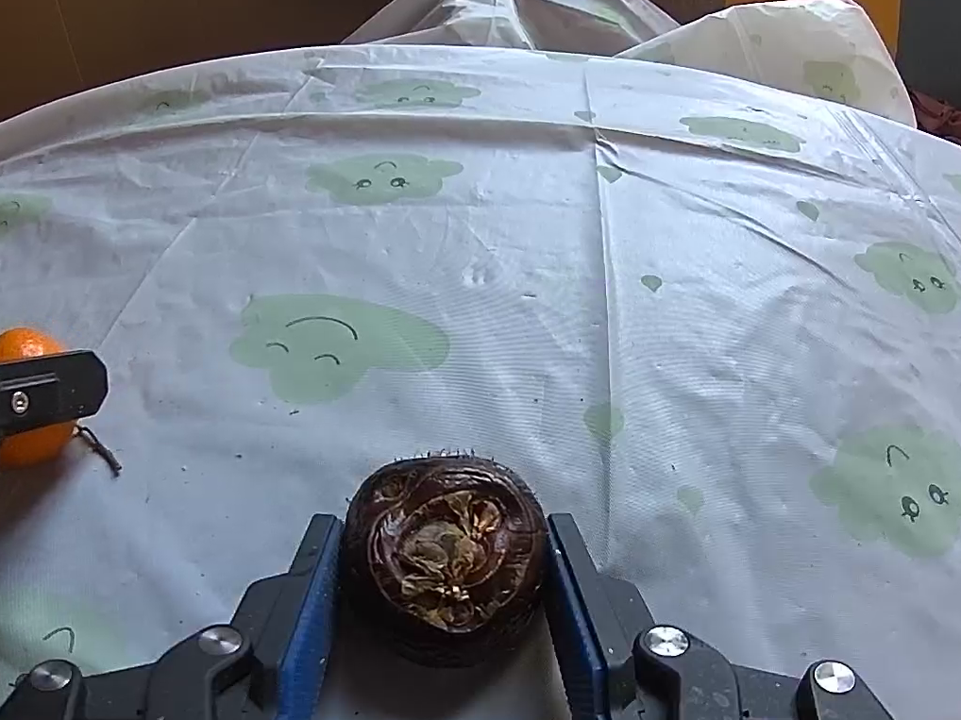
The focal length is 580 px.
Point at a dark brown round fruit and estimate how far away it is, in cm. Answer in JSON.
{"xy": [446, 575], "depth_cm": 10.0}
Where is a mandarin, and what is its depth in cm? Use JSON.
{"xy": [30, 447], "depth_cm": 13.4}
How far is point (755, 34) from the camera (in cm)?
40.6
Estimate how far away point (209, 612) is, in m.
0.115
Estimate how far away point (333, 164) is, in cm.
24.5
